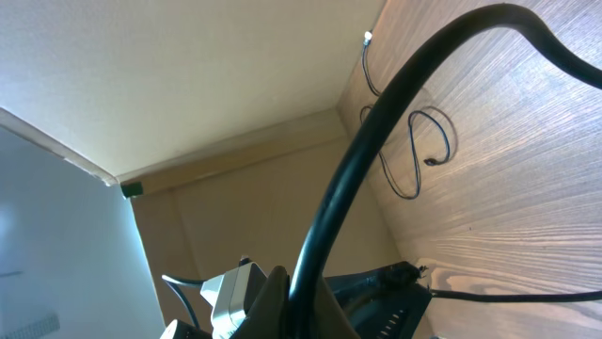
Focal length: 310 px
Between the point at (487, 251) and the point at (478, 17), the object deeper in the scene is the point at (487, 251).
Comparing how far the point at (297, 152) and the point at (140, 21) are from the camera, the nearer is the point at (140, 21).
The estimated depth of the point at (257, 200) from the camera is 38.8 inches.
The z-distance from the camera to the point at (313, 87) is 34.9 inches.
The camera depth at the point at (519, 224) is 19.3 inches.
The real-world distance between the point at (478, 17) and the point at (487, 251) is approximately 24.5 inches.
Between the point at (140, 21) and the point at (519, 224), the distance is 27.0 inches.
